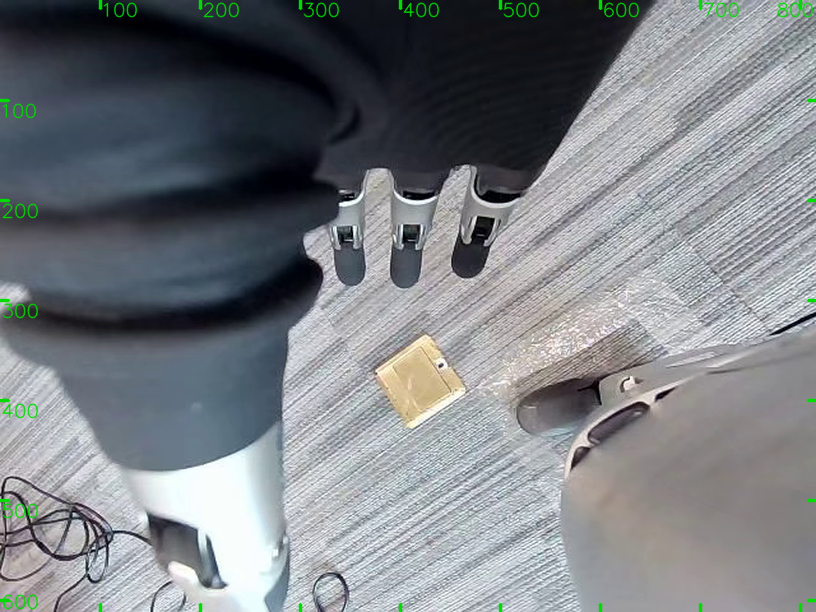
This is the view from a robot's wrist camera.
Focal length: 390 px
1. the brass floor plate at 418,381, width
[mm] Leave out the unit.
114
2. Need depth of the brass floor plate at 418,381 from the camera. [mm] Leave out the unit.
616
